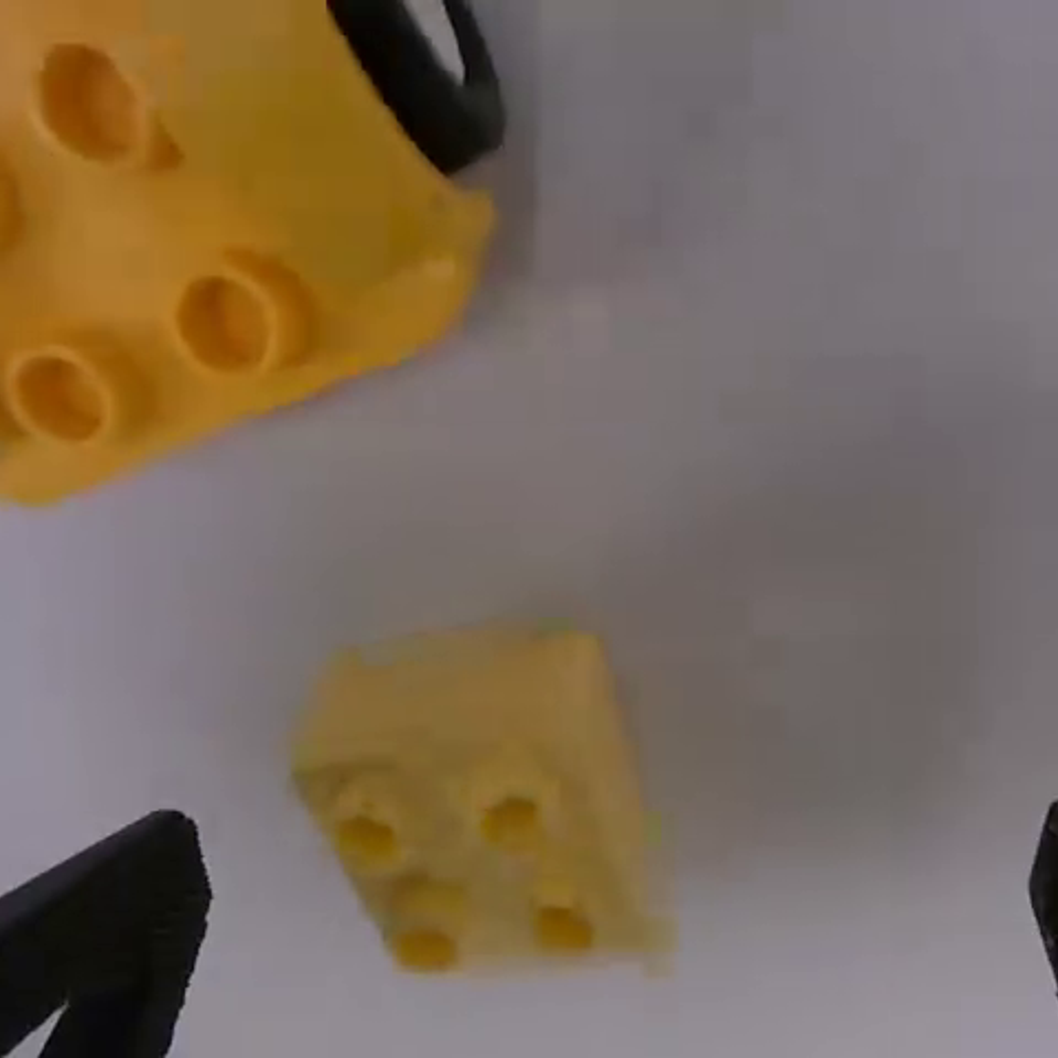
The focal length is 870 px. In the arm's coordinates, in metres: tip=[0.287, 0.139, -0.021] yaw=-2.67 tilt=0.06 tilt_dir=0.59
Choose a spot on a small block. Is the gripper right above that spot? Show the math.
Small block: pixel (481, 805)
Where the gripper would land: (617, 853)
Error right in the picture ~ -0.014 m
Error up in the picture ~ 0.008 m
Picture right, in the arm's axes = (cos(yaw), sin(yaw)) = (cos(-2.67), sin(-2.67)) = (-0.891, -0.454)
Picture up, in the arm's axes = (-sin(yaw), cos(yaw)) = (0.454, -0.891)
Move = error right * picture right + error up * picture up = -0.014 * (-0.891, -0.454) + 0.008 * (0.454, -0.891) = (0.016, -0.001) m
Goal = tip + move = (0.287, 0.139) + (0.016, -0.001) = (0.303, 0.138) m
Length of the move = sqrt(0.016**2 + (-0.001)**2) = 0.016 m
Lined up (within 0.02 m)? 0.016 < 0.02, so yes
